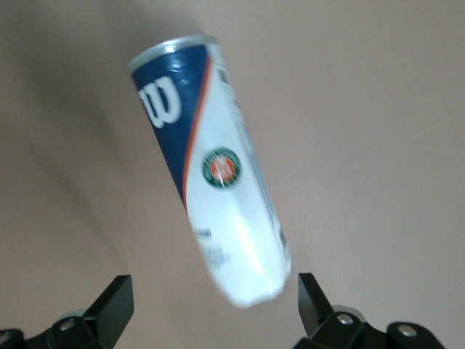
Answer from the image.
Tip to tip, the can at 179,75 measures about 19.5 cm.
